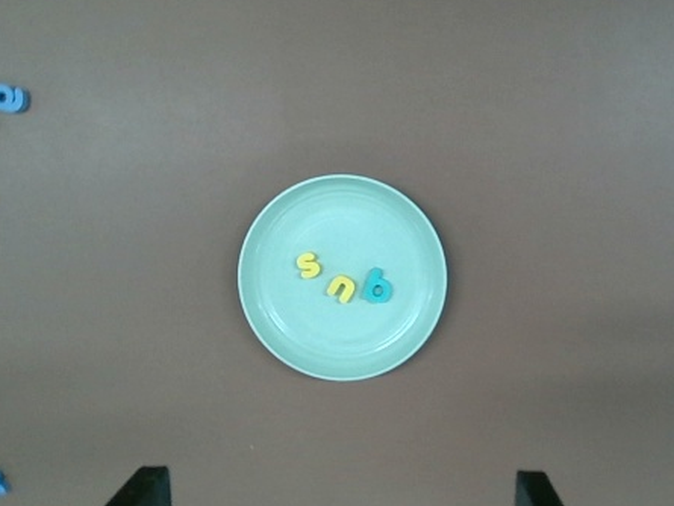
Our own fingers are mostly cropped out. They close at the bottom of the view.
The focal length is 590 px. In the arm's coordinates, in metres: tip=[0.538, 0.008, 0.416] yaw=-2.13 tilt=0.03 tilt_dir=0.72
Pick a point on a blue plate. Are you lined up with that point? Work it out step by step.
Blue plate: pixel (361, 226)
Spot straight below the gripper: (382, 285)
Gap right in the image ≈ -0.020 m
Gap up in the image ≈ 0.058 m
Image right, in the arm's axes = (cos(yaw), sin(yaw)) = (cos(-2.13), sin(-2.13)) = (-0.531, -0.848)
Image up, in the arm's axes = (-sin(yaw), cos(yaw)) = (0.848, -0.531)
Move = gap right × image right + gap up × image up = -0.020 × (-0.531, -0.848) + 0.058 × (0.848, -0.531) = (0.060, -0.014) m
Goal = tip + move = (0.538, 0.008) + (0.060, -0.014) = (0.598, -0.006) m
Length of the move = √(0.060² + (-0.014)²) = 0.062 m
Lined up (within 0.02 m)? 0.062 ≥ 0.02, so no
